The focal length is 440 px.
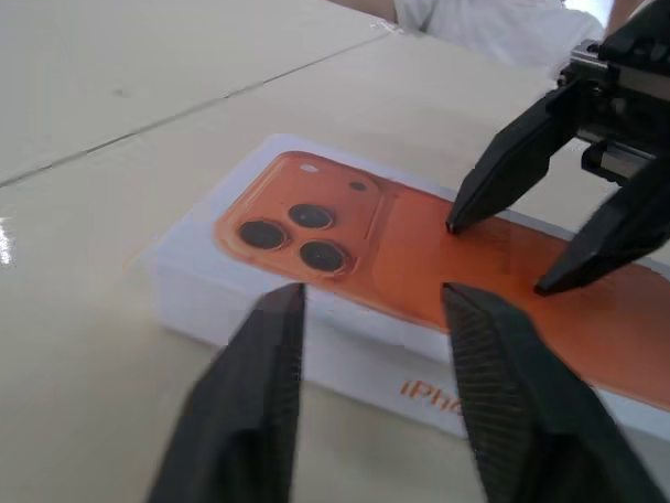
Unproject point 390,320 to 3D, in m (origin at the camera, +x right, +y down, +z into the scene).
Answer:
(0.016, 0.020, 0.124)

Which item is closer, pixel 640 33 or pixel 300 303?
pixel 300 303

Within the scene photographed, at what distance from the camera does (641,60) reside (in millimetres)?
138

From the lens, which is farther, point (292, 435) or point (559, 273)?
point (559, 273)

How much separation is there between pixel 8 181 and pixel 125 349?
0.104m

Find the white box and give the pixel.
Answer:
[345, 355]

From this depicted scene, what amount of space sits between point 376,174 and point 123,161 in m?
0.124

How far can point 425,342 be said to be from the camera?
125 mm

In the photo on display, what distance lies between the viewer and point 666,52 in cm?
13.6

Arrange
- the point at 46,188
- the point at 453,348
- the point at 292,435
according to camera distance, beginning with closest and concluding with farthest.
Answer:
the point at 292,435, the point at 453,348, the point at 46,188

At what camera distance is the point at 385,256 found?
0.139 metres

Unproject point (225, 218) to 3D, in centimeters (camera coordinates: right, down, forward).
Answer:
(-3.5, -1.0, 13.8)

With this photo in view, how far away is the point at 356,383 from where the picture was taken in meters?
0.128

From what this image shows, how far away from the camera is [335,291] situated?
0.418 ft

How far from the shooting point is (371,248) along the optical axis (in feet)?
0.464

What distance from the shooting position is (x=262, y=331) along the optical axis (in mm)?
78

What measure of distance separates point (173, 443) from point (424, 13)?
99.6 centimetres

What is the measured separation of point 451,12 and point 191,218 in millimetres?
936
